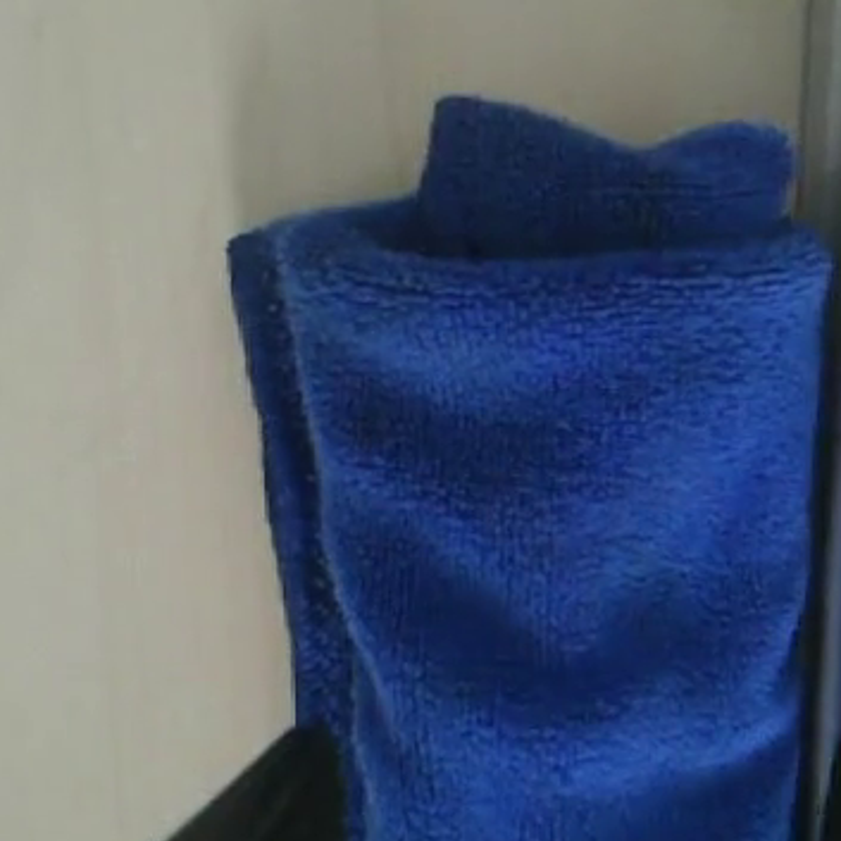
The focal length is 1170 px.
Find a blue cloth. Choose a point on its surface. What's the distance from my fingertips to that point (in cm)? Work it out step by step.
Where the fingertips would meet: at (591, 812), depth ~ 12.0 cm
Blue cloth: at (534, 370), depth ~ 13.7 cm
Ahead = object depth - fingertip depth = 13.7 - 12.0 = 1.7 cm
Right of the fingertips ~ -0.7 cm
Down from the fingertips ~ -4.7 cm
Straight-line distance = sqrt(ahead**2 + right**2 + down**2) = sqrt(1.7**2 + (-0.7)**2 + (-4.7)**2) = 5.0 cm
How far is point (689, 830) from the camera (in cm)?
16.0
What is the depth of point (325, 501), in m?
0.149
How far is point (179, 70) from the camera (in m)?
0.159
